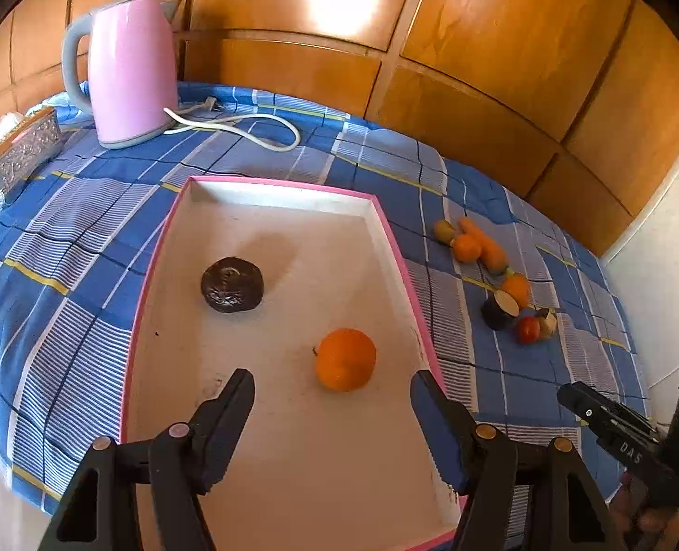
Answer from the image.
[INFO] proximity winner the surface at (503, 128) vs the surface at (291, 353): The surface at (291, 353)
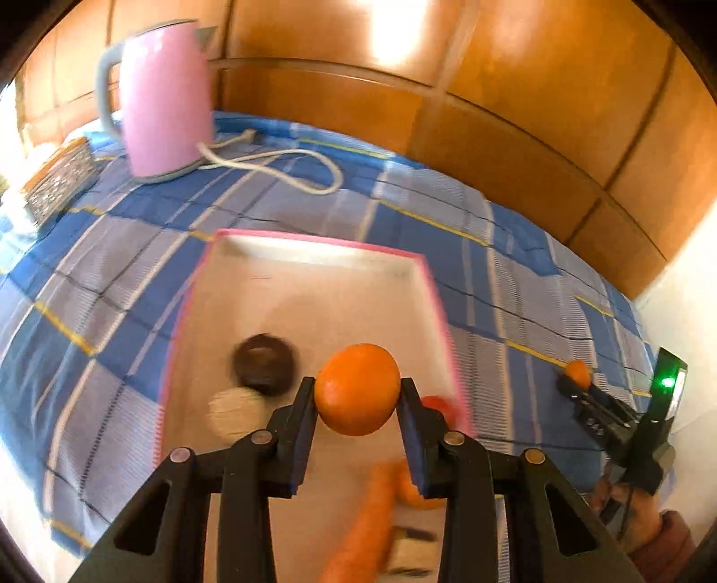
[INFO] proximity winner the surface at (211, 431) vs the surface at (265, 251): The surface at (211, 431)
